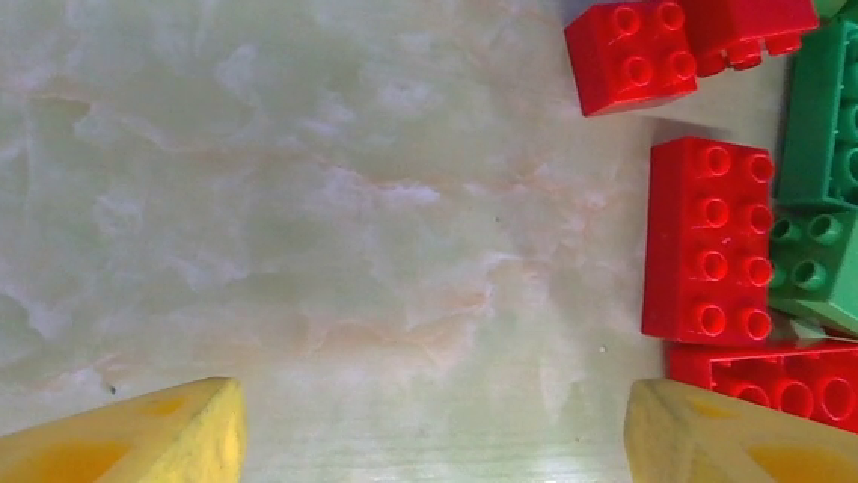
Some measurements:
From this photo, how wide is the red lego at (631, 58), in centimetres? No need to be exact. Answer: about 4 cm
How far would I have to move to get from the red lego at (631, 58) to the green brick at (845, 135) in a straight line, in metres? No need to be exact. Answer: about 0.08 m
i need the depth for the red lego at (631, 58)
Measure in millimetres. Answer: about 179 mm
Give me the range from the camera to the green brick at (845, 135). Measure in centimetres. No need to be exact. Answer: about 20 cm
